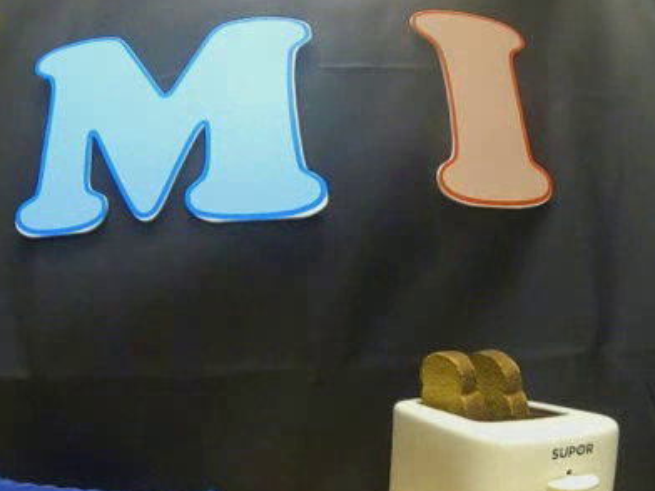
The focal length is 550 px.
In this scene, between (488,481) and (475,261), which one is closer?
(488,481)

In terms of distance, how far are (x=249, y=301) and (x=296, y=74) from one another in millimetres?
318

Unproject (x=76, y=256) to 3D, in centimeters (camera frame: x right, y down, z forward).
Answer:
(-27.9, 0.6, 55.0)

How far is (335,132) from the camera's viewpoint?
606 mm

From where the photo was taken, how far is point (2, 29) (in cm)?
62.9

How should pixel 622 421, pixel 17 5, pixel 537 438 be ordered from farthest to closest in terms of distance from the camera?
pixel 17 5 → pixel 622 421 → pixel 537 438

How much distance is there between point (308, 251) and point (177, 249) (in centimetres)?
14.1

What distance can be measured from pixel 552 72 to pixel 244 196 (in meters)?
0.470

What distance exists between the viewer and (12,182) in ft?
1.843

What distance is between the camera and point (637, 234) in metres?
0.596

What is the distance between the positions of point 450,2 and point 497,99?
19.0 centimetres

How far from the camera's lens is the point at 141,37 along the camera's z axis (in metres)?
0.630

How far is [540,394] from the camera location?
1.873ft

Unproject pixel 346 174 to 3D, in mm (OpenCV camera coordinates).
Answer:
(23, -91, 594)

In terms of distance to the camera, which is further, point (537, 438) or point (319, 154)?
point (319, 154)

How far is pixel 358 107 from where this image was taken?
61.8cm

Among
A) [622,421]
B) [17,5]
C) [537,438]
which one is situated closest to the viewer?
[537,438]

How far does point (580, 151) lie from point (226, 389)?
21.95 inches

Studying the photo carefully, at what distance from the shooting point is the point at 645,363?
55.4cm

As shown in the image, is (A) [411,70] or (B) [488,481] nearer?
(B) [488,481]

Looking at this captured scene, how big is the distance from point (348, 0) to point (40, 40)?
0.424 meters

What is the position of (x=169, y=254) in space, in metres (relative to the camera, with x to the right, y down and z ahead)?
(-0.169, 0.009, 0.558)

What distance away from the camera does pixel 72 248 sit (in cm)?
55.2
